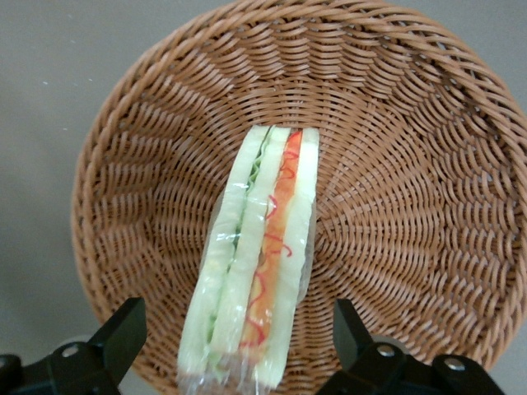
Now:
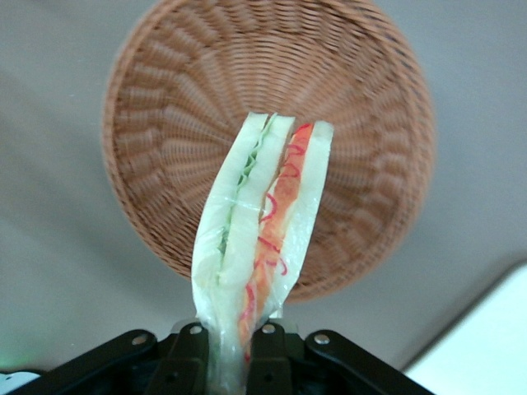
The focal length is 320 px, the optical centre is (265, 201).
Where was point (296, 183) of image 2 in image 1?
moved
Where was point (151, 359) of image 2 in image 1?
on the gripper
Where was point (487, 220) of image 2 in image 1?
out of view
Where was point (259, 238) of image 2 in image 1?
moved
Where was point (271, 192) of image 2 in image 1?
moved
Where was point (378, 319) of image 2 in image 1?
out of view
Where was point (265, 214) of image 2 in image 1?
moved
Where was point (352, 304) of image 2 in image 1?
out of view
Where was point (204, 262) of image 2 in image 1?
moved
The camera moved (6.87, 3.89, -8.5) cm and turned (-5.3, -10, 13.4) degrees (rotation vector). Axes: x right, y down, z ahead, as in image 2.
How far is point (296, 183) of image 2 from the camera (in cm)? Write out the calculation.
In image 1: it moved, so can't triangulate
Depth by eye ≈ 16.4 cm
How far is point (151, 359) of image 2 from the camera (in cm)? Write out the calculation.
In image 1: it moves with the camera, so can't triangulate
Depth by eye ≈ 10.6 cm
